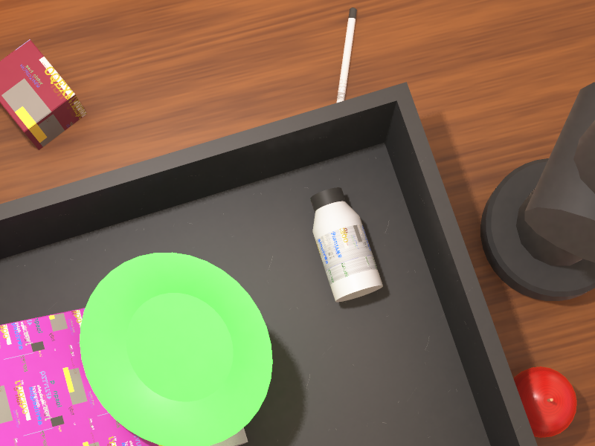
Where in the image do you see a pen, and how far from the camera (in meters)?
(346, 55), 0.975 meters

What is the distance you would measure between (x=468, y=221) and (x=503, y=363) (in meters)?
0.184

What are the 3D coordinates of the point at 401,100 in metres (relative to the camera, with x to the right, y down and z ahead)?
(0.086, -0.101, 0.847)

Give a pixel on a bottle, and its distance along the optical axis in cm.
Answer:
(343, 247), 89.4 cm

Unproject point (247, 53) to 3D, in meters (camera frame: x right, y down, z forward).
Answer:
(-0.048, -0.163, 0.983)

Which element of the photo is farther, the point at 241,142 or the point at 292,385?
the point at 292,385

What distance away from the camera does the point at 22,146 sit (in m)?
0.962

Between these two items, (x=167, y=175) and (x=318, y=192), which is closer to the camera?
(x=167, y=175)

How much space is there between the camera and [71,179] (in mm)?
955

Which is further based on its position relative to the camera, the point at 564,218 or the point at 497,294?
the point at 497,294

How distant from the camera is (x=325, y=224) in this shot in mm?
901

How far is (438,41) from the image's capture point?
987 millimetres

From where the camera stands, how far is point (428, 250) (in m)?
0.909

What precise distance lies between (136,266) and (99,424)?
0.443 ft

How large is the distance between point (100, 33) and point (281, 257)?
0.281 m

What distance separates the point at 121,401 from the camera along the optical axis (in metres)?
0.835

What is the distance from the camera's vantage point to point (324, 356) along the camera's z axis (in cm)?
91.7

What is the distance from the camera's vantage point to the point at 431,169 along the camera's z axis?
83.4 centimetres

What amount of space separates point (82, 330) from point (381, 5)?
42.5cm
